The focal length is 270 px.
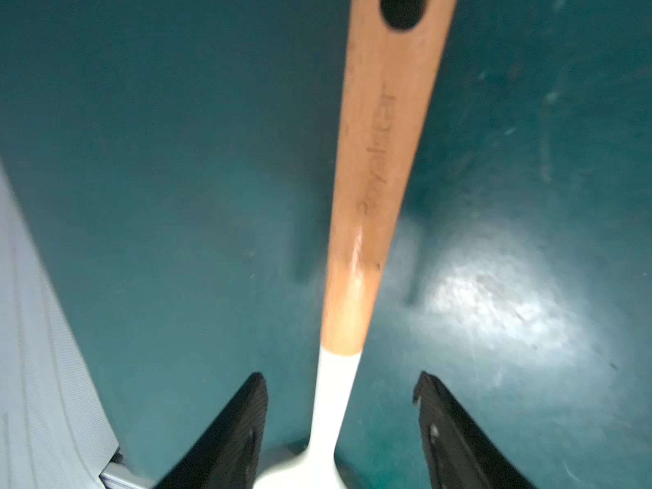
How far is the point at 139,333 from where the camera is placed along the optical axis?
0.540 feet

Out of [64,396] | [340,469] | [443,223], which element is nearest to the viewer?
[443,223]

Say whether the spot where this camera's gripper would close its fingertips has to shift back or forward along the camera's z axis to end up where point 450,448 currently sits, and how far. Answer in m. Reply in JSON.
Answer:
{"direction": "back", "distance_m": 0.026}

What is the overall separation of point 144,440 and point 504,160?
0.319 meters

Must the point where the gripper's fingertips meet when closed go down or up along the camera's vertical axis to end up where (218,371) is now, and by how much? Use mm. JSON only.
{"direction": "down", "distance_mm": 20}

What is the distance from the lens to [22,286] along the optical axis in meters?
0.172

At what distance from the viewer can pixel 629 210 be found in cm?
7.1

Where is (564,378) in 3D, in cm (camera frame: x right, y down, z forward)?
(9.5, 5.0, 10.4)

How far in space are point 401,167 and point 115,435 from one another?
33.7 centimetres

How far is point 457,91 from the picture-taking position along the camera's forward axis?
0.224 ft

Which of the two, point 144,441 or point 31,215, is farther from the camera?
point 144,441

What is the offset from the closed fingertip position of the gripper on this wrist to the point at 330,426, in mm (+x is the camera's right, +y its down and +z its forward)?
(-3, 36, 41)

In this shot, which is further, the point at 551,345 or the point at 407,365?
the point at 407,365

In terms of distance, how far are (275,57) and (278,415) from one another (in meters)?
0.175

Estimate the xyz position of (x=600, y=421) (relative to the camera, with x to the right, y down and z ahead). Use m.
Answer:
(0.116, 0.070, 0.110)

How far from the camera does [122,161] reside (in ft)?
0.355

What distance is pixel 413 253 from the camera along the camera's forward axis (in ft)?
0.312

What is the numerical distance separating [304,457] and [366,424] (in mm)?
48

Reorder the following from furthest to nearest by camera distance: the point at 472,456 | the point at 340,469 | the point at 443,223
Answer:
the point at 340,469 → the point at 443,223 → the point at 472,456

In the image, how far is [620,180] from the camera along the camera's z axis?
68 millimetres

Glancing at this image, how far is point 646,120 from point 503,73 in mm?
36

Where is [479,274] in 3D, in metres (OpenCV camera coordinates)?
(0.053, 0.009, 0.092)

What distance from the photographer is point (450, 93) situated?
0.069 metres

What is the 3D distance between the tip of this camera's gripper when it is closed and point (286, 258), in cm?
5.0

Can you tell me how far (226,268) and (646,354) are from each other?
0.526 feet

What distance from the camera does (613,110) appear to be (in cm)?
6.2

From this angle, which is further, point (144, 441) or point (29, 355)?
point (144, 441)
